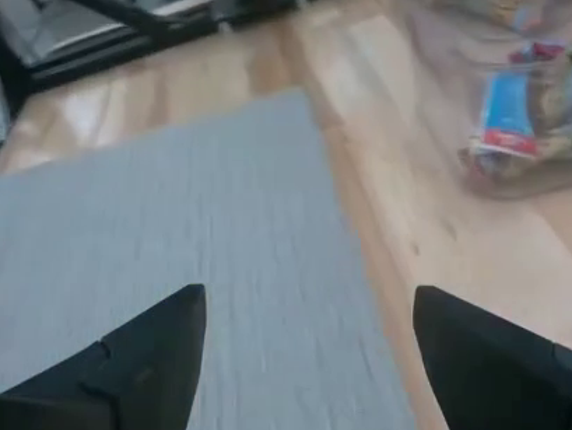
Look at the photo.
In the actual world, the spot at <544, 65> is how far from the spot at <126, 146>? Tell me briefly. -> approx 39.7 centimetres
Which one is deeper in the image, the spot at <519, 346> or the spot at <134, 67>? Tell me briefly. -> The spot at <134, 67>, it's more distant.
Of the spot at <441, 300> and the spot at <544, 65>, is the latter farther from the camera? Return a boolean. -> True
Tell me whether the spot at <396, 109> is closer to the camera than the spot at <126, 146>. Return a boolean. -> True
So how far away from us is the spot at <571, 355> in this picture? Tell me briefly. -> 7.2 centimetres, roughly.
